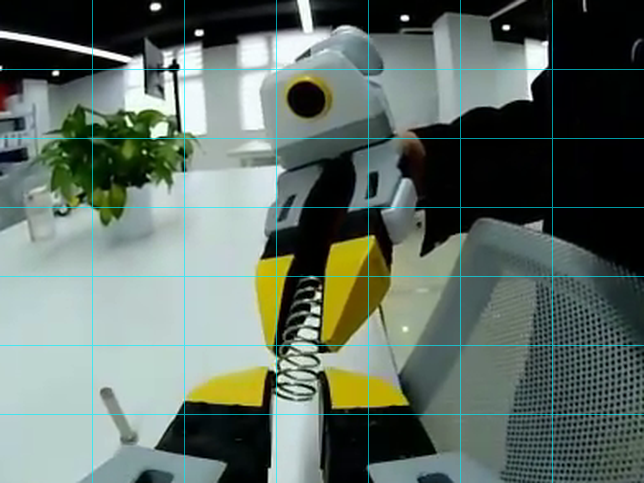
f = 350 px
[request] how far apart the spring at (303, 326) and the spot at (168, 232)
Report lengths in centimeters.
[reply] about 75.0cm
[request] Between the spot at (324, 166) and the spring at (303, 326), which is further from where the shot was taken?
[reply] the spot at (324, 166)
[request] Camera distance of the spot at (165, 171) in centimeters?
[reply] about 73.6cm
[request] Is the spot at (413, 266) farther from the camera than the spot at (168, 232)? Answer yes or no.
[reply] yes
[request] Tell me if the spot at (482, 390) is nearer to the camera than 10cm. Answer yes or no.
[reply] no
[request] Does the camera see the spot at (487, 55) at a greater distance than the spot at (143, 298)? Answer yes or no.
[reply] yes
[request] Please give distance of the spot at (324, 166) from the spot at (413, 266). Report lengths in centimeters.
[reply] about 246.6cm
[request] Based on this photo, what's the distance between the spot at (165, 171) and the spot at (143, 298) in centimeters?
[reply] about 37.5cm
